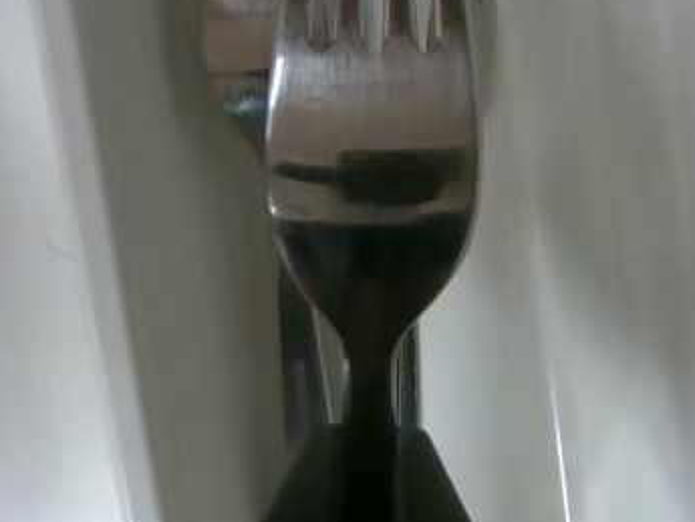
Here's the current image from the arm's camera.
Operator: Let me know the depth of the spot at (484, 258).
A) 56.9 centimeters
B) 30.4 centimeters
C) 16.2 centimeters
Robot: C
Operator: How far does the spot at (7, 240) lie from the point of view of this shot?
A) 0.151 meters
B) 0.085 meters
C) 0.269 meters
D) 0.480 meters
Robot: A
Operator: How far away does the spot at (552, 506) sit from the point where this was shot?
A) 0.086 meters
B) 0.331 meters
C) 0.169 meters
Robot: C
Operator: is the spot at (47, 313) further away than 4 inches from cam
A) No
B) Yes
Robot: B
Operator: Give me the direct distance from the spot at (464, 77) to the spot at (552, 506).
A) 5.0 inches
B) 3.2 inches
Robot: A
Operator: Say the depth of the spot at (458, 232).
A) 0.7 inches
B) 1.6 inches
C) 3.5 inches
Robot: C
